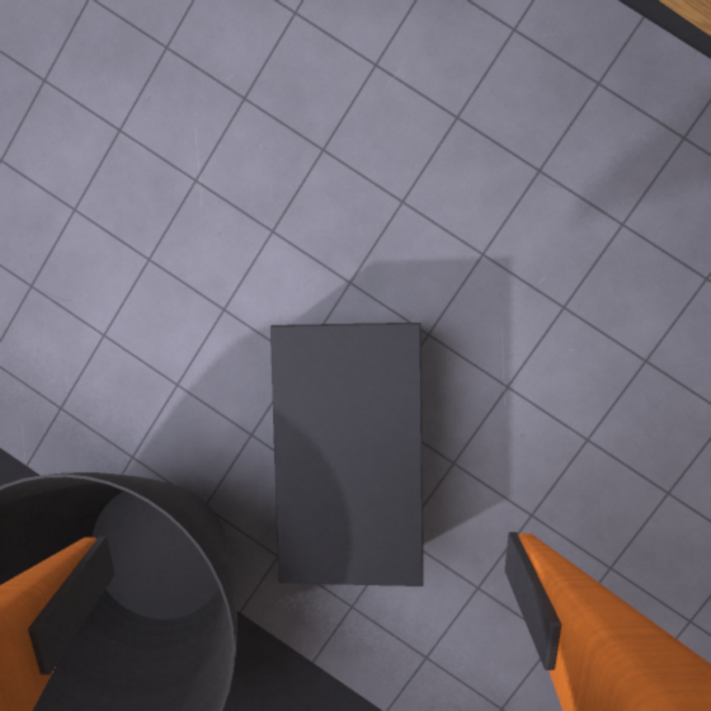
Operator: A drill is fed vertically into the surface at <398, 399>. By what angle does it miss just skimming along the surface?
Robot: ~90°
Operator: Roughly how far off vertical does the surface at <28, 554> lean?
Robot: ~22°
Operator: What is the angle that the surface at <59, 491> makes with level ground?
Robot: ~68°
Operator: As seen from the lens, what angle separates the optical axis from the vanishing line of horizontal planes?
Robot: ~84°
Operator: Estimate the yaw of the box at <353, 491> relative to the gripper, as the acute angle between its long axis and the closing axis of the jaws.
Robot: ~90°
